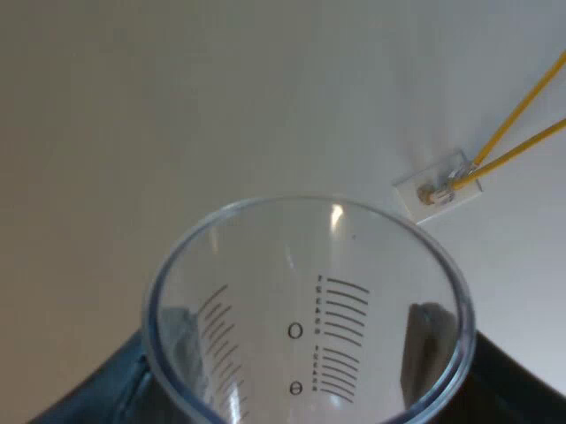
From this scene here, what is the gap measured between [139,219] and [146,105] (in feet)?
0.60

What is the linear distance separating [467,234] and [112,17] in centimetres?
62.4

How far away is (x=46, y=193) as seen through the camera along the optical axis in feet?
2.90

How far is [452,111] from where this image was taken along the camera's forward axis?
31.17 inches

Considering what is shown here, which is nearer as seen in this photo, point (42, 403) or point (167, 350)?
point (167, 350)

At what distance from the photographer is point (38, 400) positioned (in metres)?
0.99

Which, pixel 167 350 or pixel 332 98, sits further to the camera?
pixel 332 98

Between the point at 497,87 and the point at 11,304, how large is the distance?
867 mm

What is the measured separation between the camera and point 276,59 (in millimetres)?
803

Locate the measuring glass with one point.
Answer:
(305, 291)

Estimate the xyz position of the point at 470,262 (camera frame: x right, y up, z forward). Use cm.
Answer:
(27.6, -5.8, 82.9)

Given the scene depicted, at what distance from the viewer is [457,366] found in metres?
0.09

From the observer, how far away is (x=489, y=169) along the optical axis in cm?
75.9

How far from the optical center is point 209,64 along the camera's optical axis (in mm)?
811

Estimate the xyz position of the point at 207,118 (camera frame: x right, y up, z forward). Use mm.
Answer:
(-128, 166, 832)

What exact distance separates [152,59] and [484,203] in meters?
0.54

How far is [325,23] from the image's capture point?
2.574 ft

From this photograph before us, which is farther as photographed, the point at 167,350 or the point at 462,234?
the point at 462,234
